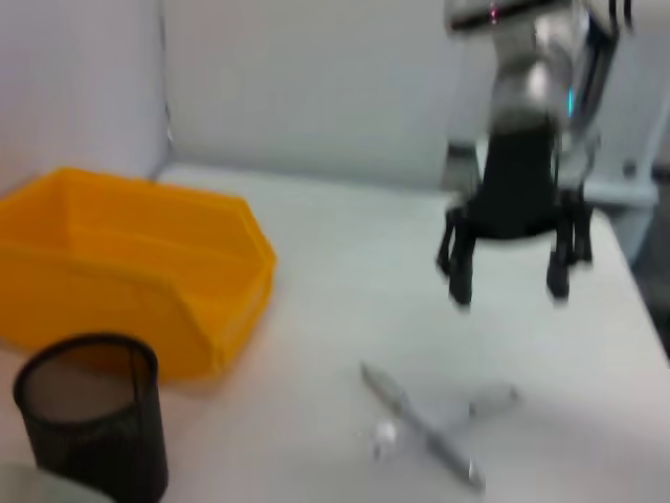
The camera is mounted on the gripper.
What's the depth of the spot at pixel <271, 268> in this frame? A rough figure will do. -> 59 cm
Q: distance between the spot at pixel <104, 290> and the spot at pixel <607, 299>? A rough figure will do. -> 49 cm
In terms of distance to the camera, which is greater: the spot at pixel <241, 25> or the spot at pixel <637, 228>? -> the spot at pixel <637, 228>
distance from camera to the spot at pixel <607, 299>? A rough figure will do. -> 67 cm
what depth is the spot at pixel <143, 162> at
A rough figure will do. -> 87 cm
